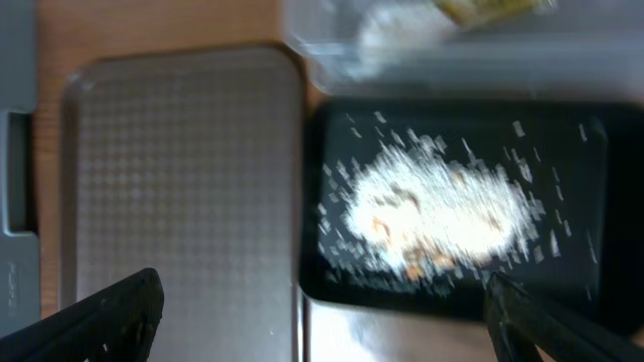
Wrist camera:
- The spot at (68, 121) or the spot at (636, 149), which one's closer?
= spot at (636, 149)
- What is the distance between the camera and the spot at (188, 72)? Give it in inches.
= 14.3
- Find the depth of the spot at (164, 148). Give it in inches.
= 14.5
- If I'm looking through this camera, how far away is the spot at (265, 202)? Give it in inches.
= 13.5
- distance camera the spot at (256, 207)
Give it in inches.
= 13.6
